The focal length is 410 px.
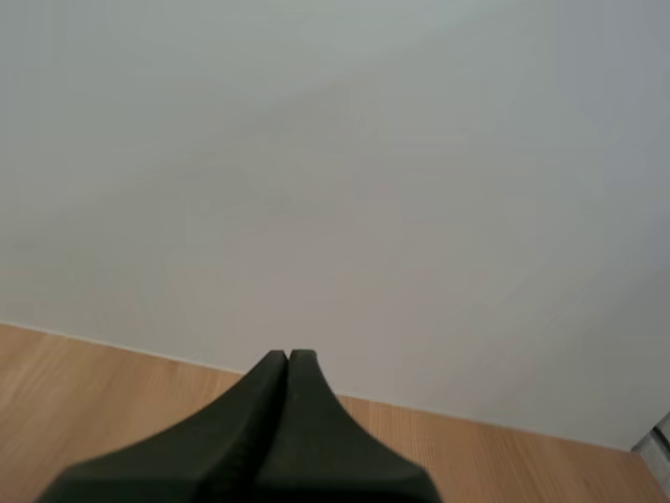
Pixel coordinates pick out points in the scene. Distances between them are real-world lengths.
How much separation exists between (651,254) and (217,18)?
1.239 ft

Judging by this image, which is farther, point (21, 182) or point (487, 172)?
point (21, 182)

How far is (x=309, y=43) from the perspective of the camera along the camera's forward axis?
26.4 centimetres

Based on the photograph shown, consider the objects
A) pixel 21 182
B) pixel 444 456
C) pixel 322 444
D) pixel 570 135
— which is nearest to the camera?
pixel 322 444

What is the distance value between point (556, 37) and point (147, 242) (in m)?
0.34

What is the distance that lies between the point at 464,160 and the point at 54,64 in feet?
0.97

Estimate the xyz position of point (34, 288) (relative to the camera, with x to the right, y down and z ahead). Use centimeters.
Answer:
(-29.3, 3.2, 38.8)

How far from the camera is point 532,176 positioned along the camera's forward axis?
30.4 centimetres

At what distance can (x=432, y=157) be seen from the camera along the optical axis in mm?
300

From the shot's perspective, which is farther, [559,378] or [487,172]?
[559,378]

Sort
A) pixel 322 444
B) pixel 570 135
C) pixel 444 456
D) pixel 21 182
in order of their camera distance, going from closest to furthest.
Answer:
1. pixel 322 444
2. pixel 570 135
3. pixel 21 182
4. pixel 444 456

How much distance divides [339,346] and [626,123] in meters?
0.30

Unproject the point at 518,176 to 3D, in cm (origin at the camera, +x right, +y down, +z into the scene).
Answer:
(13.6, -6.0, 30.4)

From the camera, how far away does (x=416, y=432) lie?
1.390 feet

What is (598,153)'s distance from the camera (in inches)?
11.52

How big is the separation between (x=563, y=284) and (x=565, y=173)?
10.5 cm

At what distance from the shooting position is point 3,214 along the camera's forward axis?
13.57 inches

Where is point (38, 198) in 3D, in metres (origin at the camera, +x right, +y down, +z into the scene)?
(-0.249, -0.048, 0.335)

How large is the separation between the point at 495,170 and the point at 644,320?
21.5cm

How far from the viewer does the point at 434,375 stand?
42.0cm

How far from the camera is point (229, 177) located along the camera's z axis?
316mm

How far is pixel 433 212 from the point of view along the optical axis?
323 millimetres

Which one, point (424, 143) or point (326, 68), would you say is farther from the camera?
point (424, 143)
